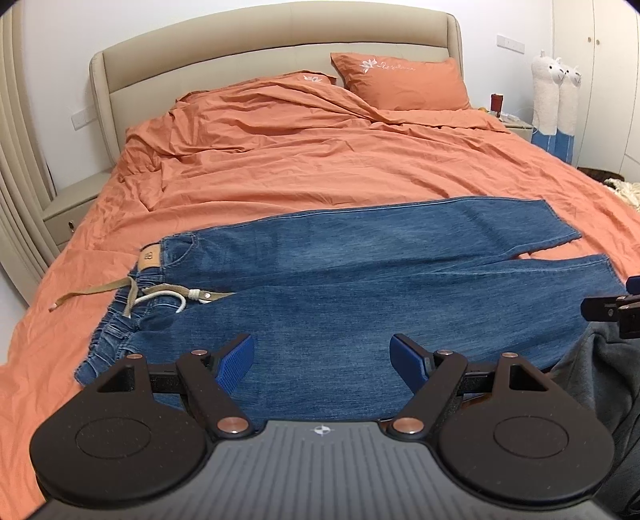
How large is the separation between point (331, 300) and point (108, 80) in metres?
1.416

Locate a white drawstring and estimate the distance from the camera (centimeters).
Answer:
(194, 294), 36.7 centimeters

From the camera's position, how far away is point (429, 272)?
0.405m

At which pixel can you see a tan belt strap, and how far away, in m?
(92, 289), 0.397 m

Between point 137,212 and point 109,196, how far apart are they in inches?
11.24

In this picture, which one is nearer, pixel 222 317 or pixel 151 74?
pixel 222 317

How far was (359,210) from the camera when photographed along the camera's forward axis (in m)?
0.534

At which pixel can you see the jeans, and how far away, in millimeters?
(360, 280), 399 millimeters

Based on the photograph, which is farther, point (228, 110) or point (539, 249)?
point (228, 110)

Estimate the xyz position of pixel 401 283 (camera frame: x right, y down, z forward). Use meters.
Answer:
(0.105, 0.023, 0.373)

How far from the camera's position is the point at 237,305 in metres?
0.345

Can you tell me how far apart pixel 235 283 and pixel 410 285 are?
0.235 metres

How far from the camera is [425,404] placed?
6.6 cm

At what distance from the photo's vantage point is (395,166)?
2.148ft

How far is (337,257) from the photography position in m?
0.437

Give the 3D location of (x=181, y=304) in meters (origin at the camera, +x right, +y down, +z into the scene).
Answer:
(-0.179, 0.049, 0.349)

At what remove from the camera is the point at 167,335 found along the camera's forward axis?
315mm

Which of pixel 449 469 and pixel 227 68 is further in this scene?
pixel 227 68

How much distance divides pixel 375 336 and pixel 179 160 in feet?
2.691

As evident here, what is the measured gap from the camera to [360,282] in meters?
0.382
